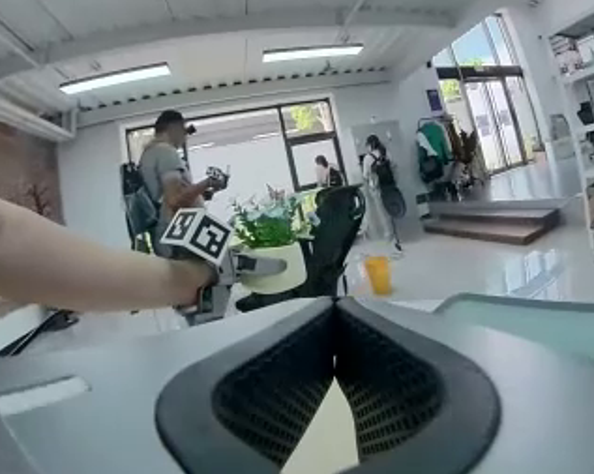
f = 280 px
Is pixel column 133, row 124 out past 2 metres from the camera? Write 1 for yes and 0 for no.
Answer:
1
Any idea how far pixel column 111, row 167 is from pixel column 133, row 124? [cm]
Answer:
75.8 centimetres.
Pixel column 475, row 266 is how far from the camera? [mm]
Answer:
2371 millimetres.
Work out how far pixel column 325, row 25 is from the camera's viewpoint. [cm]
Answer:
232.0 centimetres.
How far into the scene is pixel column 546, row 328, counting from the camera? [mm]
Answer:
368 millimetres.
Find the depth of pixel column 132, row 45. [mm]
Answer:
2062 millimetres.
